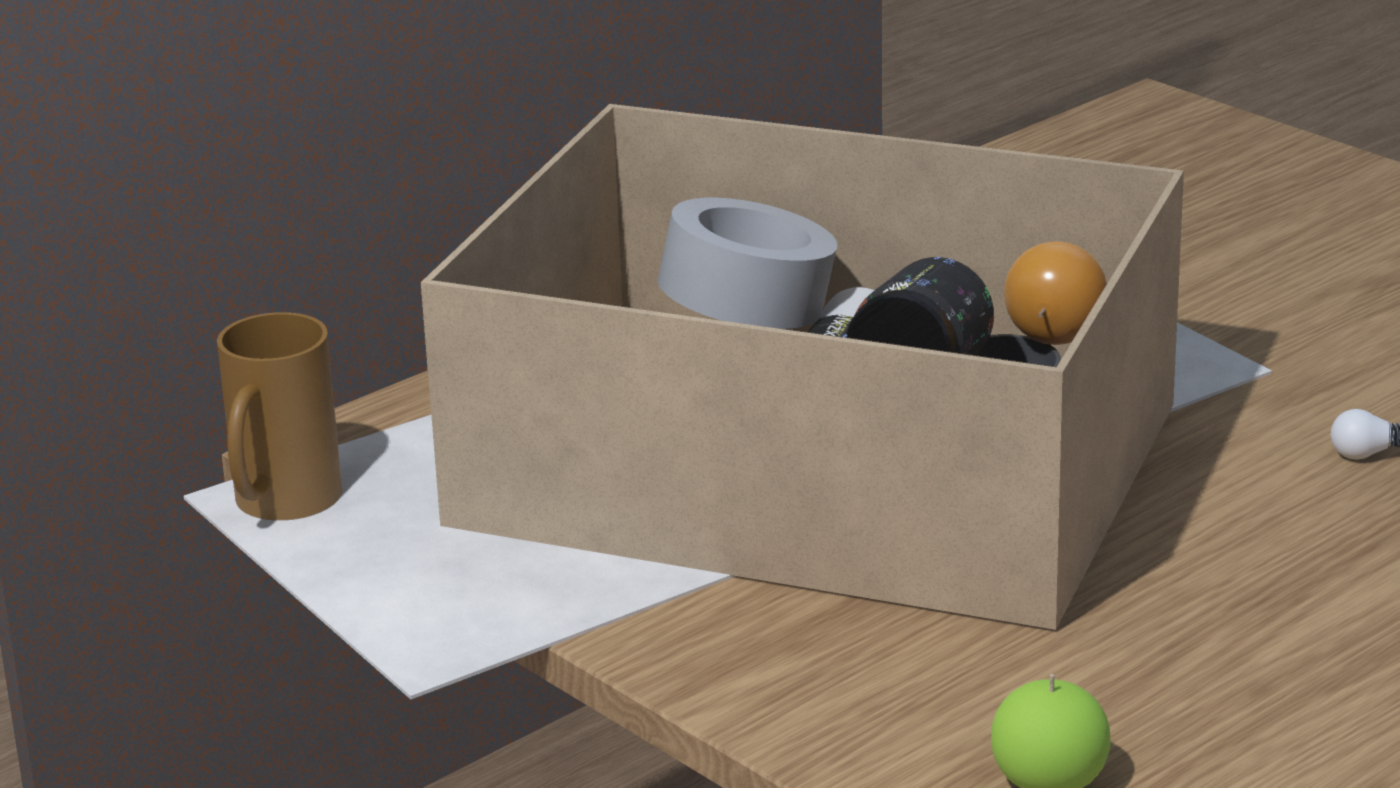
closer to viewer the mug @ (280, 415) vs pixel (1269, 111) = mug @ (280, 415)
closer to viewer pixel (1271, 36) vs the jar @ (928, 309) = jar @ (928, 309)
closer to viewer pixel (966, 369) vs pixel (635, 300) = pixel (966, 369)
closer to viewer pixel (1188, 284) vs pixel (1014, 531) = pixel (1014, 531)
